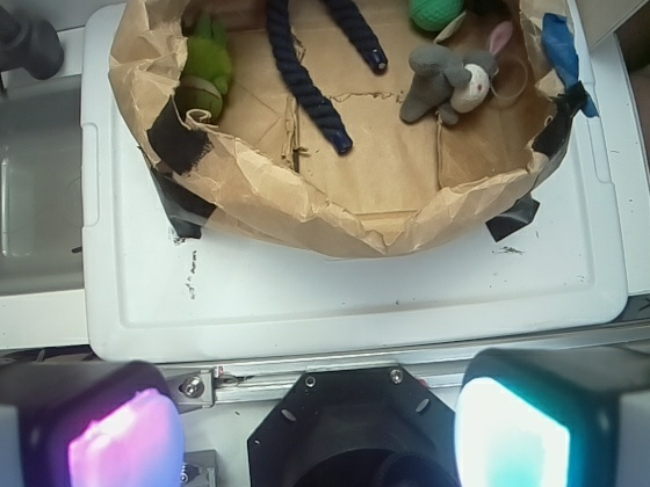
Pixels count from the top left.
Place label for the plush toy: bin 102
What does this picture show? A crumpled brown paper container with soft toys and a dark rope in it sits on a white plastic surface, with two glowing gripper fingers at the bottom of the view.
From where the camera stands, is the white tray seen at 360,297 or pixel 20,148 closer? white tray seen at 360,297
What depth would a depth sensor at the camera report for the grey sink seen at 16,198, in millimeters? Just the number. 382
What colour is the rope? The rope is dark navy blue.
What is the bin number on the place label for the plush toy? The place label gives bin 102.
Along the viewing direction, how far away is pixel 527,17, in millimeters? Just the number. 197
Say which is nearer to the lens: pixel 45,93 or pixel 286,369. pixel 286,369
